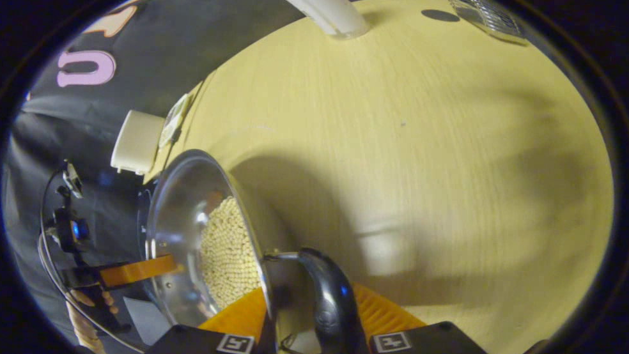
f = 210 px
The distance from the camera to the spot at pixel (448, 298) comes out to 9.5 centimetres.
Seen from the camera, the spot at pixel (302, 118) lies at a depth of 20.9 centimetres.
Between the spot at pixel (356, 157) and the spot at pixel (206, 282), the one more in the foreground is the spot at pixel (356, 157).
Of the pair the spot at pixel (346, 259) and the spot at pixel (342, 147), the one farther out is the spot at pixel (342, 147).
